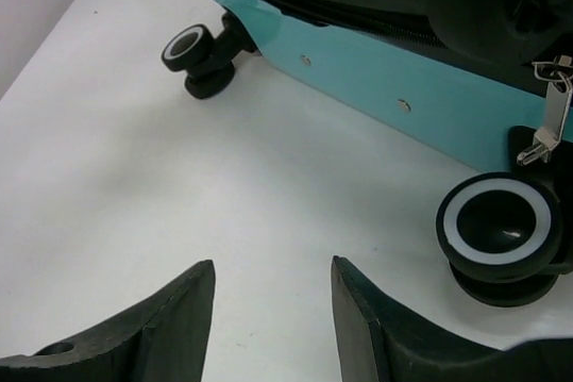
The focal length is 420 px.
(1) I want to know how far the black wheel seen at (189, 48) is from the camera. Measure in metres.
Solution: Approximately 0.354 metres
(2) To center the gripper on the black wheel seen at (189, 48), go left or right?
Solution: Left
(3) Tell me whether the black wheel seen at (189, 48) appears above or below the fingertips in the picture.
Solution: Above
